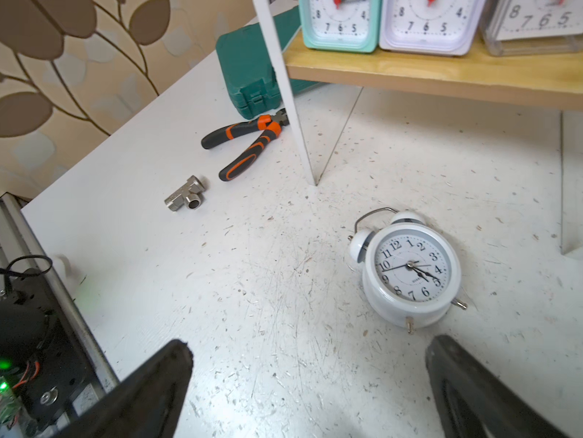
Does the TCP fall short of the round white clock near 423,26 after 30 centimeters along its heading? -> No.
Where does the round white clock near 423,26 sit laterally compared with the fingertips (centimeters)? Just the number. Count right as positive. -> 7.5
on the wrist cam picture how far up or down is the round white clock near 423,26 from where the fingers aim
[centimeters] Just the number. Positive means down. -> -11.8
